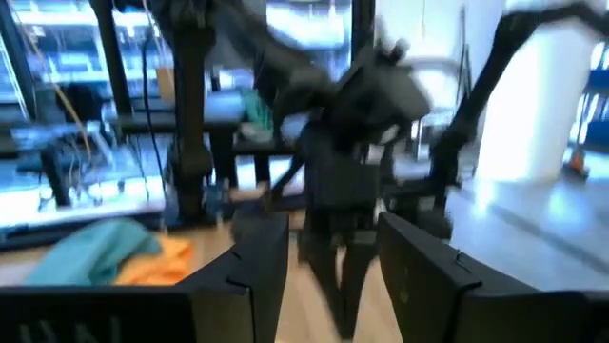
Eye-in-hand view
**my fingertips and the teal-blue microfiber towel at (83, 261): how far apart?**
42.9 centimetres

**Is moving up or moving down in the wrist cam view what aims the gripper at the yellow cloth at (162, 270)?**
down

**What's the left-right separation from the fingertips to the yellow cloth?**
left 23.0 centimetres

**How far should I advance the hand so its fingertips are level with the yellow cloth?**
28.8 centimetres

